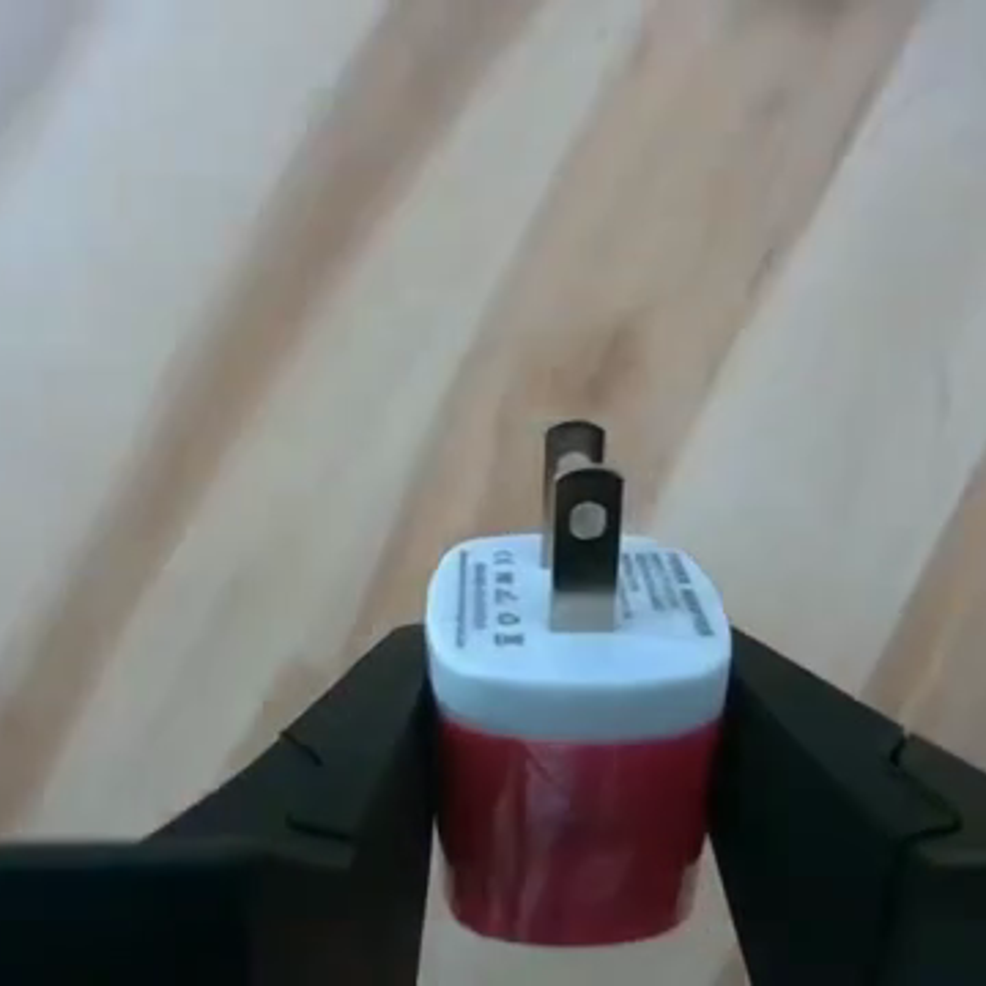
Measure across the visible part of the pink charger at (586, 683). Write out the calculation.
True size ≈ 2.8 cm
Edges: (431, 683), (727, 683)
Size in pixels = 727 - 431 = 296 px
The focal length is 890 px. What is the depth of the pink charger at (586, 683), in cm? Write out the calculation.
Depth = focal length · true size / size in pixels = 890 · 2.8 / 296 = 8.4 cm
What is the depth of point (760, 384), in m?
0.149
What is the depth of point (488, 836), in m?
0.085
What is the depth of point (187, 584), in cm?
15.1
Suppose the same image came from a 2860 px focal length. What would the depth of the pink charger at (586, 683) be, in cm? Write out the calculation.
Depth = focal length · true size / size in pixels = 2860 · 2.8 / 296 = 27.1 cm
